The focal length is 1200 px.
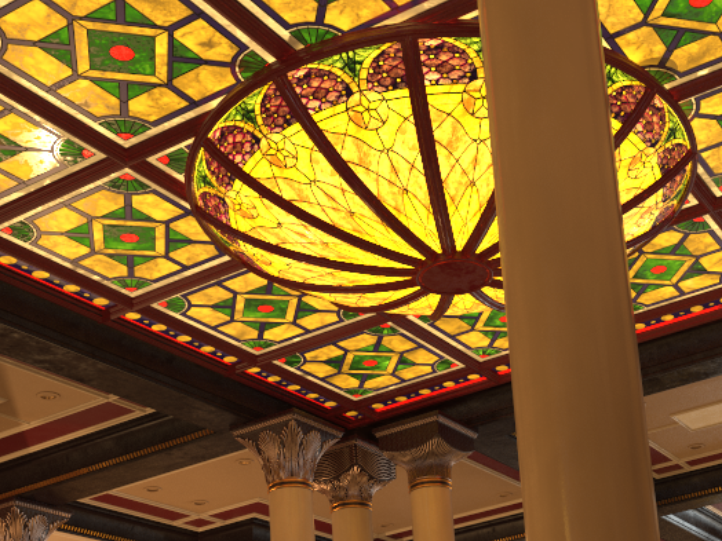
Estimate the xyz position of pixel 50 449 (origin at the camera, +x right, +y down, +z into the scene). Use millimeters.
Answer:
(-2731, 1607, 11209)

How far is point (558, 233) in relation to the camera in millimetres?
3245

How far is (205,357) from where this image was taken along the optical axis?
31.5ft

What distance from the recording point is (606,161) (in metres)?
3.40

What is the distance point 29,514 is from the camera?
11.6 meters

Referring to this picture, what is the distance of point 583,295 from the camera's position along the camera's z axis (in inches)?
124

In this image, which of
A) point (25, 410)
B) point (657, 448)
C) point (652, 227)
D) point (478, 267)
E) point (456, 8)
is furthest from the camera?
point (657, 448)

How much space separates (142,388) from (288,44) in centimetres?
376

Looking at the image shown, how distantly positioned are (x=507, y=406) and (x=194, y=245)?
11.0 feet

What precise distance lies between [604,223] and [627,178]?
374 cm

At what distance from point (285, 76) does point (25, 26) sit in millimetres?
1171

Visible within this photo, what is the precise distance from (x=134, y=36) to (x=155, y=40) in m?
0.09

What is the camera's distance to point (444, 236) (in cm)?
690

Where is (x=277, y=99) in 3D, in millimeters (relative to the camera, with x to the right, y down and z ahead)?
(-408, -814, 6542)

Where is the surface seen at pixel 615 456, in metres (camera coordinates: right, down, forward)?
(0.63, 0.45, 2.96)

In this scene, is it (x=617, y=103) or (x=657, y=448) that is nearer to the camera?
(x=617, y=103)

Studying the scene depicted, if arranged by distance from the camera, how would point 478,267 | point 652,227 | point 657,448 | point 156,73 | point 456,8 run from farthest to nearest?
point 657,448
point 652,227
point 478,267
point 156,73
point 456,8

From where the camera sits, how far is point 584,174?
10.9 ft

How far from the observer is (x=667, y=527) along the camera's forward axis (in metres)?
13.9

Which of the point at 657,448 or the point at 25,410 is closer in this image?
the point at 25,410

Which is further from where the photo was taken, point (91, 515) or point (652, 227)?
point (91, 515)

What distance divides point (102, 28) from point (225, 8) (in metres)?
0.61

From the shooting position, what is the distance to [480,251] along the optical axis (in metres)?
7.10
